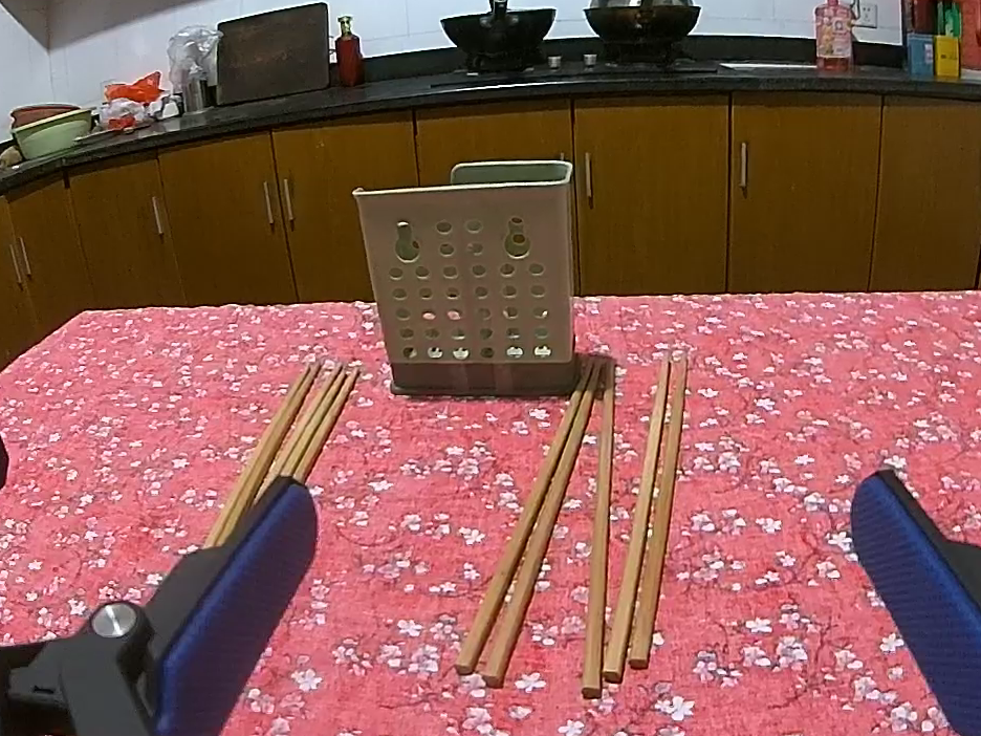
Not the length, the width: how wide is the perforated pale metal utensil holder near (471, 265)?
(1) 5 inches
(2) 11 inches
1
